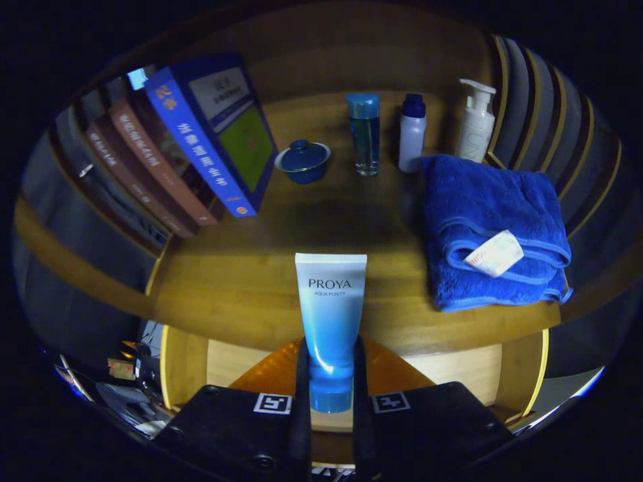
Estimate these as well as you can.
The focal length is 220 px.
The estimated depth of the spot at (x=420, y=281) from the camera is 20.6 cm.
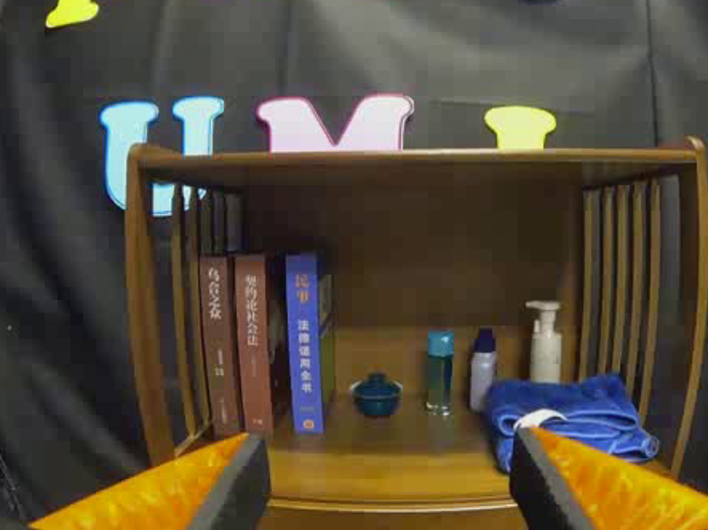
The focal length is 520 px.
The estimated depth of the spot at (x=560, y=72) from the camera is 108.0 cm.
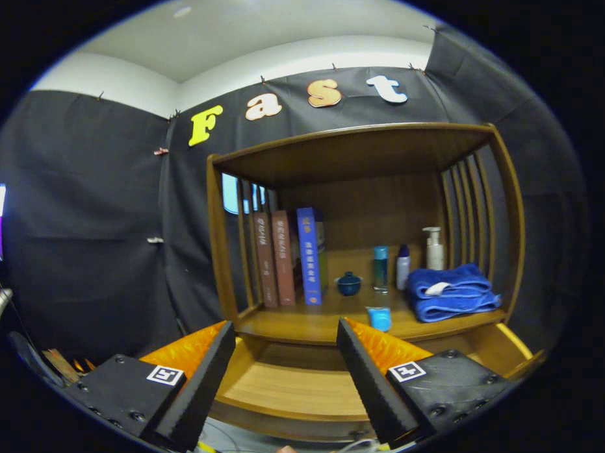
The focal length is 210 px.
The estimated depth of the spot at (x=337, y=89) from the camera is 99.5 cm.
